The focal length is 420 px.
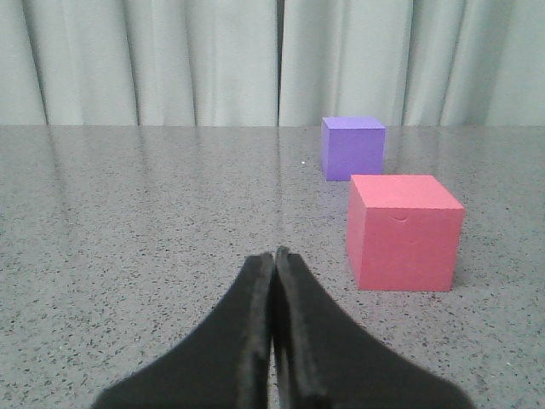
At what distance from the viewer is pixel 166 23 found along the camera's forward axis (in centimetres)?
66.7

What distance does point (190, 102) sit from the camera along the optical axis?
71.9cm

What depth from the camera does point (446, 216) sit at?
25.4 centimetres

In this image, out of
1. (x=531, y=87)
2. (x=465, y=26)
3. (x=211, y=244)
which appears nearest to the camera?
(x=211, y=244)

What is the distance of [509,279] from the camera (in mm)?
288

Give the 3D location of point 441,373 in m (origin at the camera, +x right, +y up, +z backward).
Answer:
(0.085, -0.095, -0.212)

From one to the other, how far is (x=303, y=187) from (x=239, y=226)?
0.113 meters

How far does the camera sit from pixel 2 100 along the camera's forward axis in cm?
70.5

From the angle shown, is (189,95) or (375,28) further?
(189,95)

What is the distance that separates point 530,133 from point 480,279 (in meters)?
0.491

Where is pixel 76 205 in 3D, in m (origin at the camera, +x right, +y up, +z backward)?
(-0.192, -0.020, -0.410)

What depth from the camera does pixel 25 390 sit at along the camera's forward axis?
20.3cm

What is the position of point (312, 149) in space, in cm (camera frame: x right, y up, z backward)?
(5.5, 5.1, -59.3)

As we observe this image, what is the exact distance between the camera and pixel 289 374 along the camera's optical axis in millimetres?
82

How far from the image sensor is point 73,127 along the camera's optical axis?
71.7 cm

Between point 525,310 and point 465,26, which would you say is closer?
point 525,310

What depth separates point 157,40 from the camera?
0.675 m

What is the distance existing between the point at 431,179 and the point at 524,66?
536 millimetres

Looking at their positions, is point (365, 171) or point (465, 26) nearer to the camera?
point (365, 171)

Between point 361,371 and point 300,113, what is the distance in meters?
0.680

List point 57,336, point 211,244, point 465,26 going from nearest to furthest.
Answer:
point 57,336
point 211,244
point 465,26

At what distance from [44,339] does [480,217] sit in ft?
1.159

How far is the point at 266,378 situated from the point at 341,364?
20 mm
